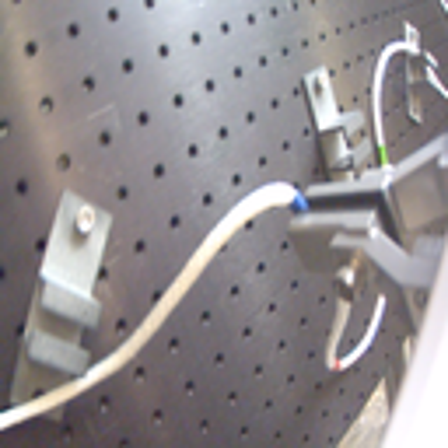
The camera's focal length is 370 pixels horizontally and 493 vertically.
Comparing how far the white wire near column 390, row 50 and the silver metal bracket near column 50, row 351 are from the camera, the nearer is the silver metal bracket.
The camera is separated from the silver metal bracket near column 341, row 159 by 28.0 centimetres.
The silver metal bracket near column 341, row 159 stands 2.8 centimetres high.
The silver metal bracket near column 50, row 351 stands 2.8 centimetres high.
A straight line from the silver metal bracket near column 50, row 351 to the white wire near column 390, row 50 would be 35.7 centimetres long.
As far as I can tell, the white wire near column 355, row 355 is 30.0 centimetres from the camera.
